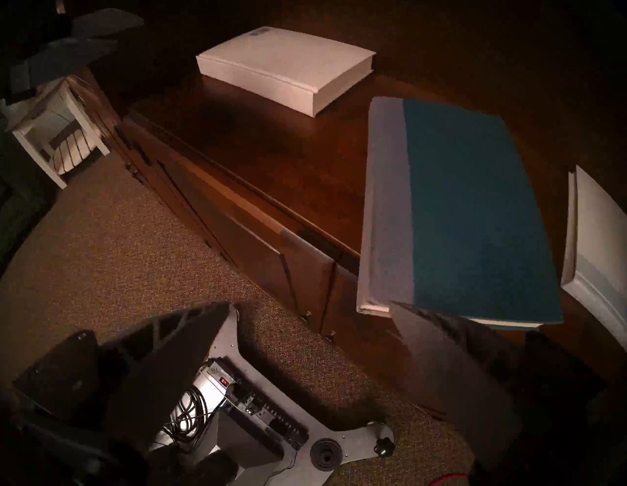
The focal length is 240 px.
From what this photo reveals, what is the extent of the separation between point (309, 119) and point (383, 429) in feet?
2.82

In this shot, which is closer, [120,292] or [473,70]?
[473,70]

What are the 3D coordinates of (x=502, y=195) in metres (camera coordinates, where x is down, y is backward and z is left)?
(-0.041, -0.192, -0.173)

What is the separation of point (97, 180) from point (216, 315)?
72.89 inches

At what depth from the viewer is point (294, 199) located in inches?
9.23

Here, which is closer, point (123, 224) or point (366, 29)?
point (366, 29)

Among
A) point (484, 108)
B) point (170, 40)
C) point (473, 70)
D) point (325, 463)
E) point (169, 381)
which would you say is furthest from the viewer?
point (325, 463)

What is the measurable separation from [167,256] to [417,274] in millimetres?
1167

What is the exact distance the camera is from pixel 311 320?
1.716ft

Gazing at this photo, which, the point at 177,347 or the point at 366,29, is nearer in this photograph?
the point at 177,347

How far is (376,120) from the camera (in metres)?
0.24

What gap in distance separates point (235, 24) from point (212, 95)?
21.9cm

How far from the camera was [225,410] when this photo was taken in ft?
2.12

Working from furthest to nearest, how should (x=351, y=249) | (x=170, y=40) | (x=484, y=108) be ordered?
(x=170, y=40) → (x=484, y=108) → (x=351, y=249)

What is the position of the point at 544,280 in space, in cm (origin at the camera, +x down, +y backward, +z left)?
(3.1, -15.4, -18.3)

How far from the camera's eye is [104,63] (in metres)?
0.26

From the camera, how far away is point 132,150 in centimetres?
44.1

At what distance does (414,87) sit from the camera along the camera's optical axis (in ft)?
1.06

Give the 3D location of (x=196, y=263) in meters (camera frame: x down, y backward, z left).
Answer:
(0.101, -1.044, 0.510)

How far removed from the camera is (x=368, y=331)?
29.9cm

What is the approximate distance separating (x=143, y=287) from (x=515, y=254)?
1248 mm

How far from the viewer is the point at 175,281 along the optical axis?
1009 mm

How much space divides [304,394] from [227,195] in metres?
0.81
